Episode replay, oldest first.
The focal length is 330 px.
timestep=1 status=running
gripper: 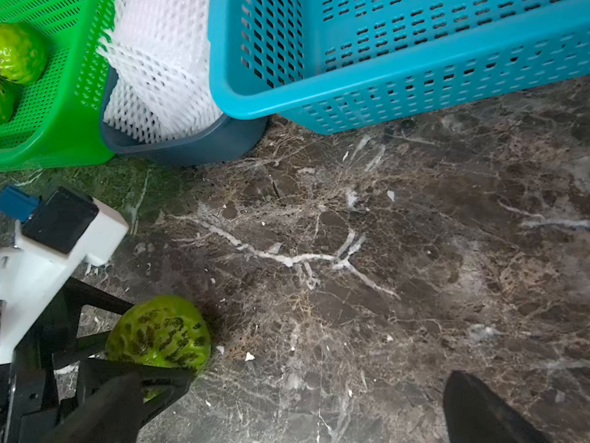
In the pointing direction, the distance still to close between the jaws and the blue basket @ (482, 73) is 0.15 m.
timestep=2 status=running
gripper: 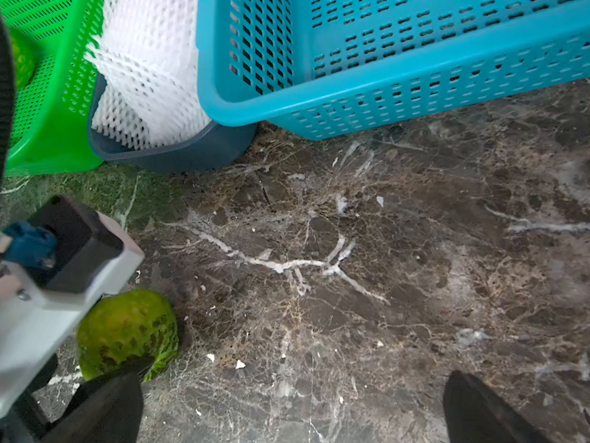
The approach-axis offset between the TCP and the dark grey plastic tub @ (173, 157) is 0.20 m.
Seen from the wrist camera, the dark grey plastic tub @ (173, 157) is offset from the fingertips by 0.10 m left.
